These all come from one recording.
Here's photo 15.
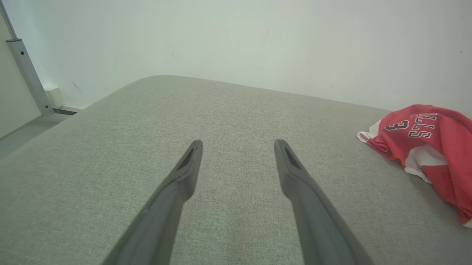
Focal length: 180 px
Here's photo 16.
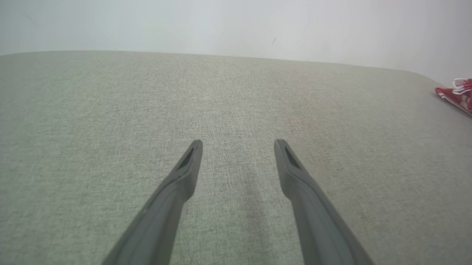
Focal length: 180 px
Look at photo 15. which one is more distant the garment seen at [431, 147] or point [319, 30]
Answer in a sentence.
Point [319, 30] is the more distant one.

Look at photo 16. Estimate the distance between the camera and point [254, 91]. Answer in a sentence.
Point [254, 91] sits about 23.3 centimeters away.

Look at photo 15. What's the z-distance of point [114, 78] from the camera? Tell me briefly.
Around 71.1 centimeters.

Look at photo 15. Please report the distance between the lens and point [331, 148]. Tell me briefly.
Roughly 28.4 centimeters.

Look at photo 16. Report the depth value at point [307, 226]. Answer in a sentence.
The depth is 6.3 centimeters.

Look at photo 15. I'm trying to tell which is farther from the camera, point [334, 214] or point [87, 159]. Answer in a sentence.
Point [87, 159] lies farther out.

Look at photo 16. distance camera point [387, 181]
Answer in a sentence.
Its depth is about 16.0 centimeters.

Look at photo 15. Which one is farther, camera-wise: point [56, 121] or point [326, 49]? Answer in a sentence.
That's point [56, 121].

